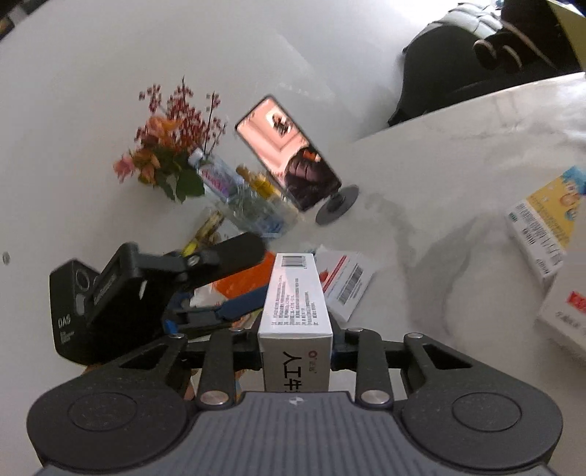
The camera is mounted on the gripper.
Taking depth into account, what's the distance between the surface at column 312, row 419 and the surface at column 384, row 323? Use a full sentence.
Going straight from the surface at column 312, row 419 to the surface at column 384, row 323 covers 16.4 cm.
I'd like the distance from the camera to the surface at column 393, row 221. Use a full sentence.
Looking through the camera, the surface at column 393, row 221 is about 28.4 cm away.
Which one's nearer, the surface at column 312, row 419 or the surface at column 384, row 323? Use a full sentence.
Checking the surface at column 312, row 419 against the surface at column 384, row 323, the one with less depth is the surface at column 312, row 419.
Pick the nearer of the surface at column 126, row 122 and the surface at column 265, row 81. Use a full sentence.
Of the surface at column 126, row 122 and the surface at column 265, row 81, the shallower in depth is the surface at column 126, row 122.
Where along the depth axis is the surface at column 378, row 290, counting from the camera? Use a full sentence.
The surface at column 378, row 290 sits 23.3 cm from the camera.
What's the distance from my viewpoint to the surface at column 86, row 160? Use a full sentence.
The surface at column 86, row 160 is at a depth of 49.6 cm.
